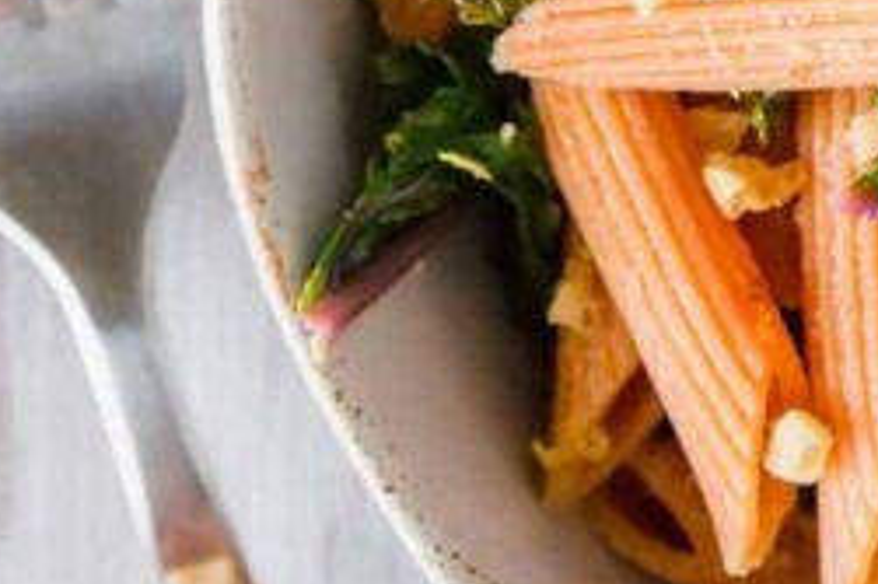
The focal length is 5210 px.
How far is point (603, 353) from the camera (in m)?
0.392
